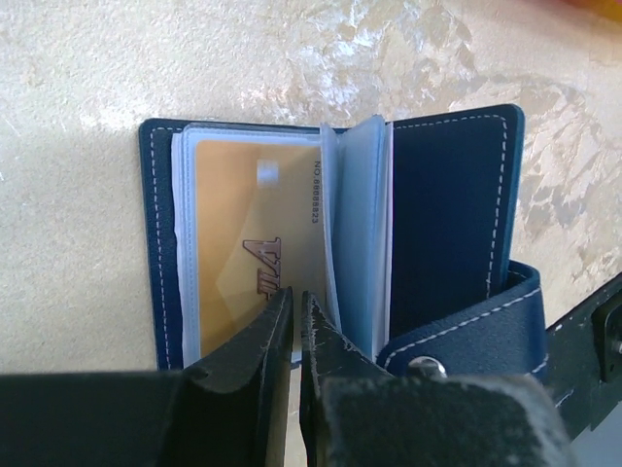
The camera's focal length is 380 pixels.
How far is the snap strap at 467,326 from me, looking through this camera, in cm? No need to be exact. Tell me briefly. The distance between the lens and the snap strap at 467,326 is 10 centimeters.
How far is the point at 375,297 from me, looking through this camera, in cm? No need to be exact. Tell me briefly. The distance between the lens and the point at 375,297 is 12 centimeters.
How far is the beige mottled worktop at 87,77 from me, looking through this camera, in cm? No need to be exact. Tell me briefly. The distance between the lens and the beige mottled worktop at 87,77 is 12 centimeters.
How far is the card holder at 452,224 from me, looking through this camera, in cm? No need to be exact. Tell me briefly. The distance between the lens and the card holder at 452,224 is 12 centimeters.
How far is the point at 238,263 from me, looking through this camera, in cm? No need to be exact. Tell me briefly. The distance between the lens and the point at 238,263 is 14 centimeters.
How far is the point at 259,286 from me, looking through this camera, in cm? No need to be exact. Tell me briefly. The distance between the lens and the point at 259,286 is 15 centimeters.
